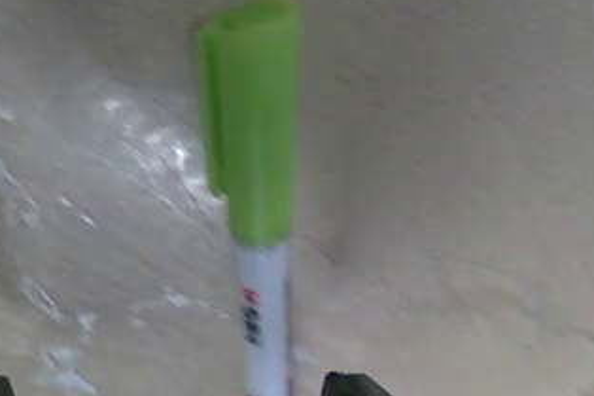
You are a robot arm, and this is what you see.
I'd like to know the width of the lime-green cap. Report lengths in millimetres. 15
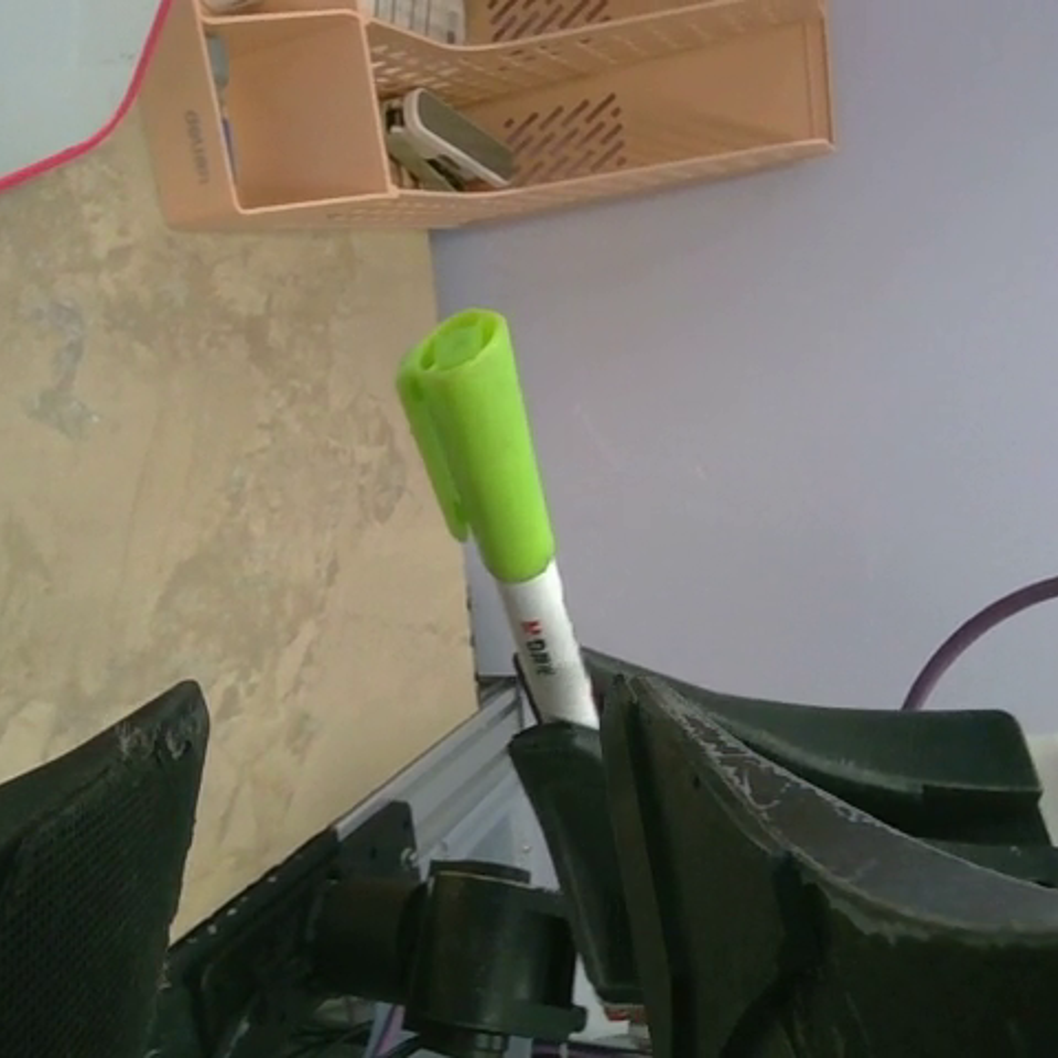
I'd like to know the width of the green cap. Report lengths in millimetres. 14
